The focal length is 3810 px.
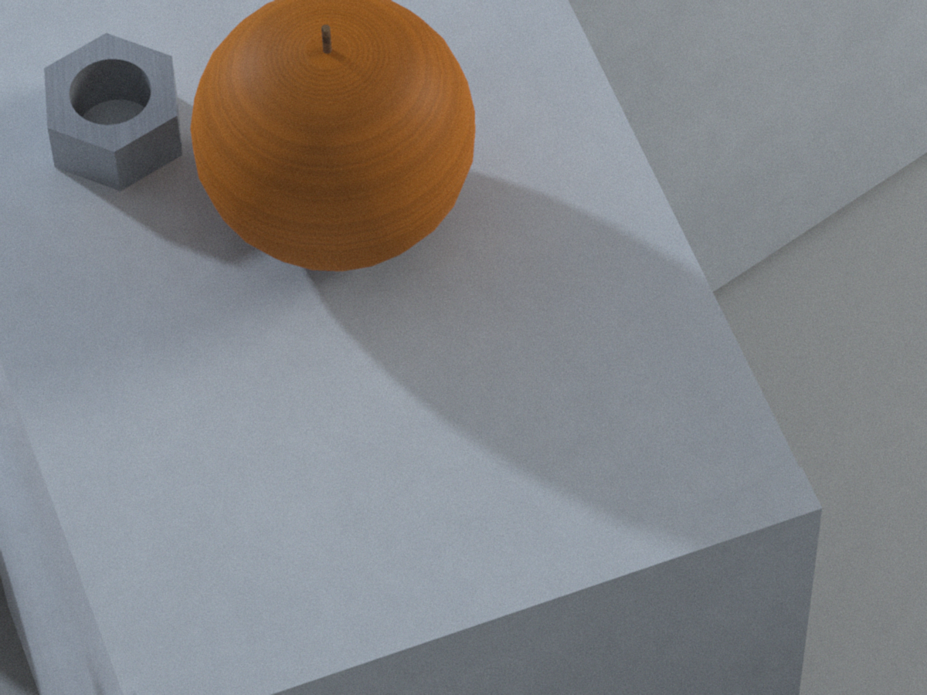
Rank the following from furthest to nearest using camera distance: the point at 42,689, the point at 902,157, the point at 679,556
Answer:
the point at 902,157
the point at 42,689
the point at 679,556

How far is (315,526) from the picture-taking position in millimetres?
1076

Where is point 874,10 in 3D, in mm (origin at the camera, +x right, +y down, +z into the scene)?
(165, -136, 1534)

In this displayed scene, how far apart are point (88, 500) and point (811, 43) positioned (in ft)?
1.73

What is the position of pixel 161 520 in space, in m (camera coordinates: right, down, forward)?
(-0.085, 0.049, 1.078)

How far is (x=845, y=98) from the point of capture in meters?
1.57

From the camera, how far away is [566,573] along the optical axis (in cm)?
106.6

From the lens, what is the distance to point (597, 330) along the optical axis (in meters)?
1.11

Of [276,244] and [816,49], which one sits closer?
[276,244]

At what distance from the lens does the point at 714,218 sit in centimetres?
157.5

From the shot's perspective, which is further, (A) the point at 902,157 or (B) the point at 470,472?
(A) the point at 902,157

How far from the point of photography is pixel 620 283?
1.12 meters

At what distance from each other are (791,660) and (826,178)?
0.50m

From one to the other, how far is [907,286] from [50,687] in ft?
1.40

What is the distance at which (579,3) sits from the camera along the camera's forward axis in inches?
54.43

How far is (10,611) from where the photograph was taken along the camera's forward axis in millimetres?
1546

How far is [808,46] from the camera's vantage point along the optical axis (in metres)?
1.52

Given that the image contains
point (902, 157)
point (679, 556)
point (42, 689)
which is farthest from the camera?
point (902, 157)

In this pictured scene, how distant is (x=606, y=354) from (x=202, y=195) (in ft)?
0.43

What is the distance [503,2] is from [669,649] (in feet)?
0.69

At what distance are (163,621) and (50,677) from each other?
350 millimetres

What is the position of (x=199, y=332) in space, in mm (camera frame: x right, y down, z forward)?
(-77, -4, 1112)
